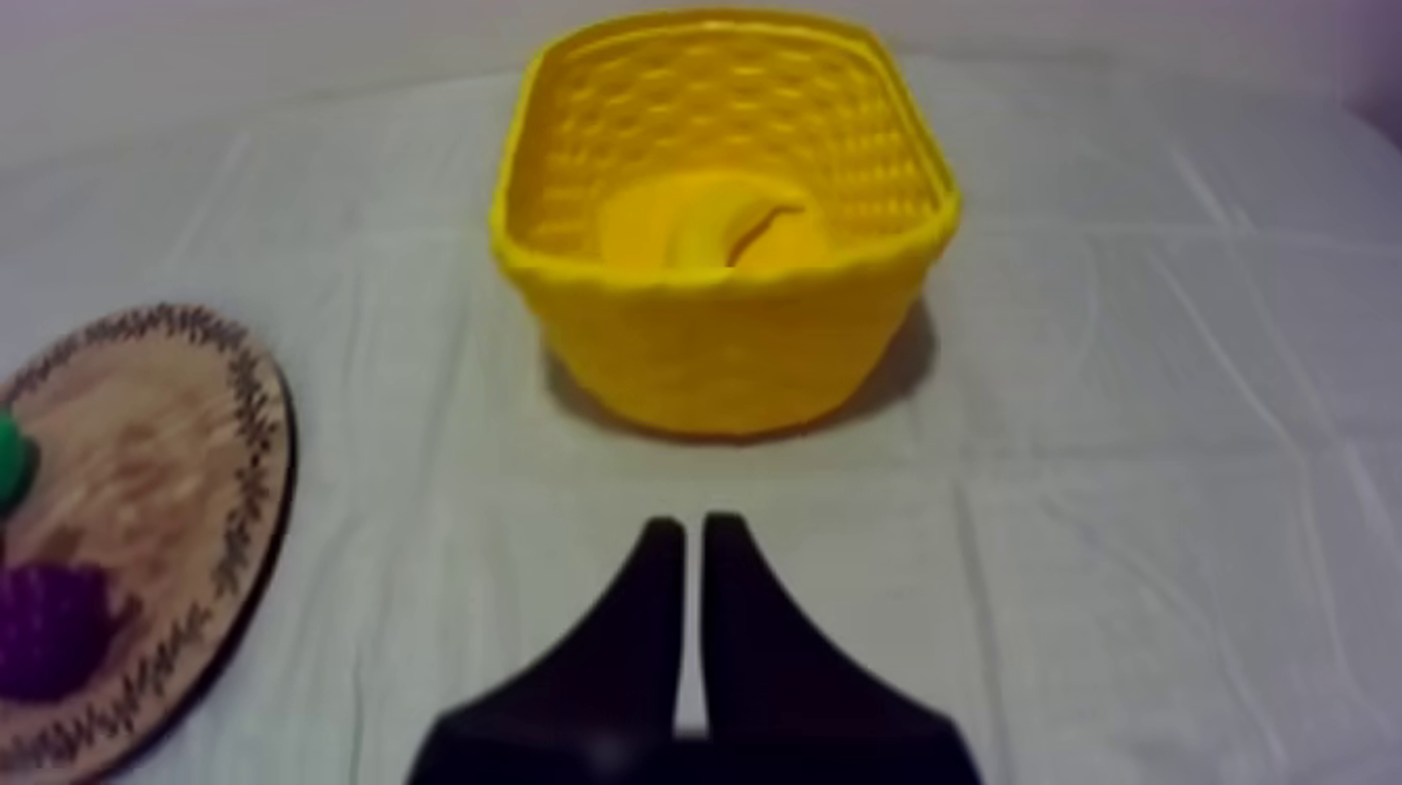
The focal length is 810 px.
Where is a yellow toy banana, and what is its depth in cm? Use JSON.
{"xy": [699, 218], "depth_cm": 43.9}
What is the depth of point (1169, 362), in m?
0.375
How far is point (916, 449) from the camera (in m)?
0.344
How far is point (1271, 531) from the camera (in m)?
0.311
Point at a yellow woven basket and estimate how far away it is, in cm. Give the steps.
Pixel: (720, 351)
Edge pixels: (491, 223), (958, 223)
Size in the image = 958 - 491 = 467 px
Physical size ~ 16.8 cm
Depth = focal length * physical size / size in the image = 810 * 16.8 / 467 = 29.1 cm
